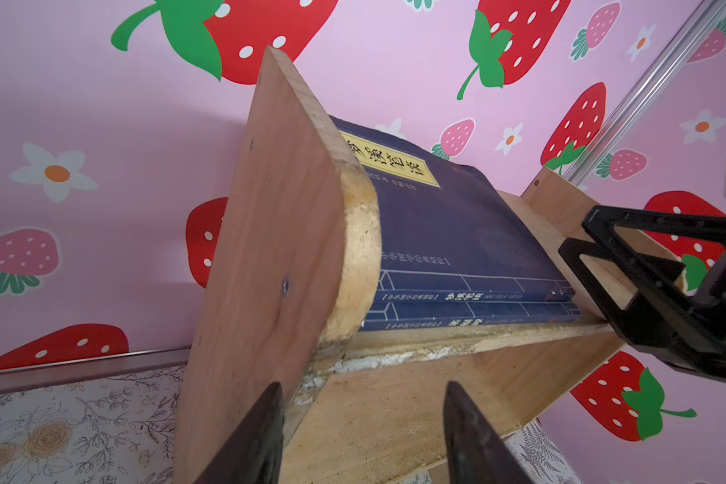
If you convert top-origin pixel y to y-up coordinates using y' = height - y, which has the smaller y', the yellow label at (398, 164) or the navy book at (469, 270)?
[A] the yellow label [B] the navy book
[B] the navy book
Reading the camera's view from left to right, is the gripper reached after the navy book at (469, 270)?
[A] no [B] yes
[A] no
